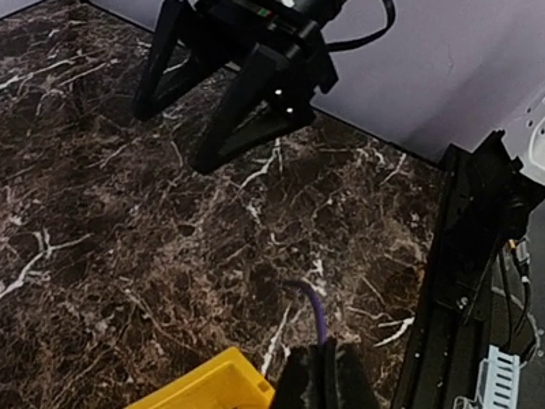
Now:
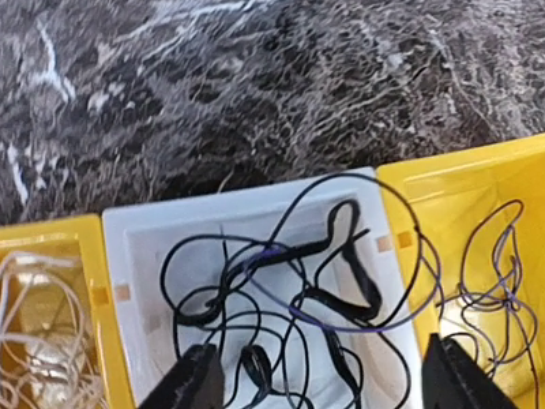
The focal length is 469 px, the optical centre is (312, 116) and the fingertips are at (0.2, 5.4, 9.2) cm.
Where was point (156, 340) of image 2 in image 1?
out of view
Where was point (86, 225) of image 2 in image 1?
out of view
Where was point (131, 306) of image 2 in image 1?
out of view
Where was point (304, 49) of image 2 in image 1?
[27, 340]
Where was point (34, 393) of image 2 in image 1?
out of view
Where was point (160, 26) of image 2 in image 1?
out of view
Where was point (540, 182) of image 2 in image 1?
[238, 390]
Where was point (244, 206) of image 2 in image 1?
out of view
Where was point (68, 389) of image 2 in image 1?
out of view
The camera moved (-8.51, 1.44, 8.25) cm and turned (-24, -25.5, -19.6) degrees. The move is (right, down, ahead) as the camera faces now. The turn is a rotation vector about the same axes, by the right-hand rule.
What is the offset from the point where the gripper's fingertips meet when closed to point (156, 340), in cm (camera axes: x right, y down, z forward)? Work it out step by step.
In image 1: out of view, so can't triangulate
Depth by eye ≈ 17.0 cm
Right of the camera ≈ -6.4 cm
Down from the camera ≈ 9.2 cm
Offset = (right, down, depth) − fingertips = (-6.4, 9.2, 17.0) − (0.2, 5.4, 9.2) = (-6.6, 3.8, 7.8) cm
Between the fingers? no
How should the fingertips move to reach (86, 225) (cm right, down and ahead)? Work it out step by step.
In image 1: out of view, so can't triangulate
Depth by eye ≈ 17.6 cm
Right of the camera ≈ -9.4 cm
Down from the camera ≈ 4.5 cm
Offset = (right, down, depth) − fingertips = (-9.4, 4.5, 17.6) − (0.2, 5.4, 9.2) = (-9.6, -0.9, 8.4) cm
Between the fingers? no
